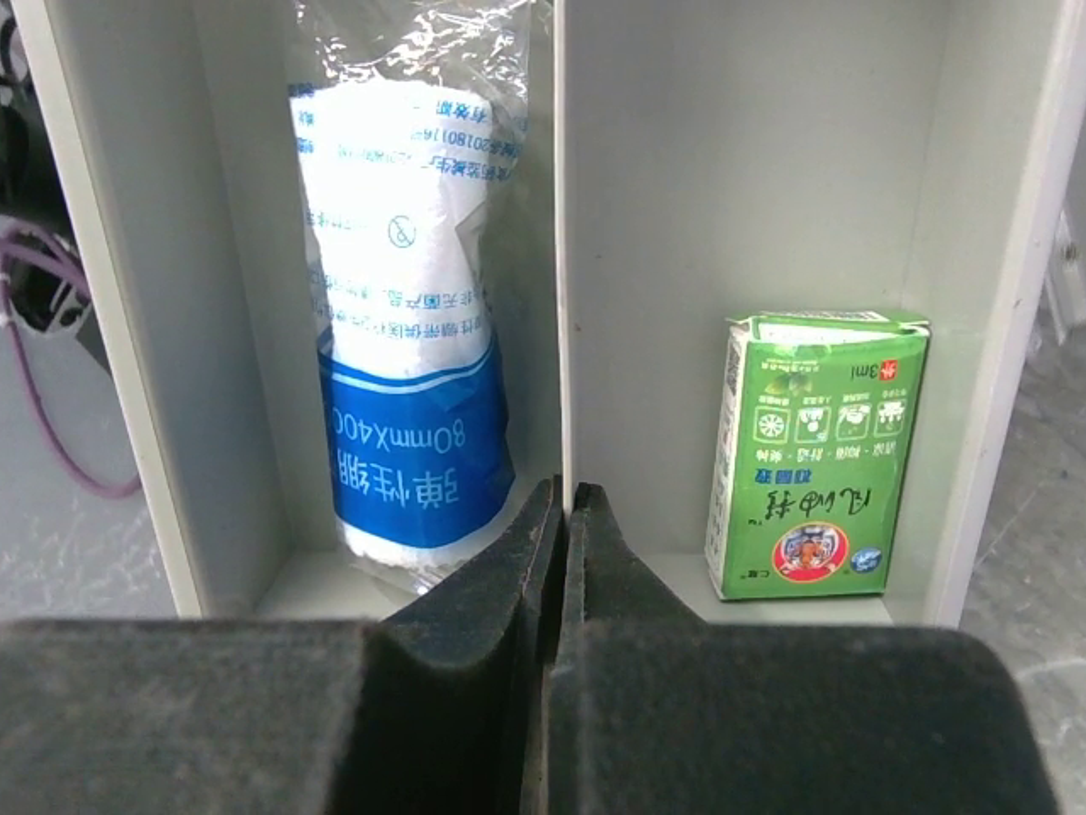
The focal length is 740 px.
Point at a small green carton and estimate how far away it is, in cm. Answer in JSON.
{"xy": [822, 365], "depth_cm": 13.3}
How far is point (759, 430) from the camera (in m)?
0.136
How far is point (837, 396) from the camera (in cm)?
13.5
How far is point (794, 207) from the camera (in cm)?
14.2
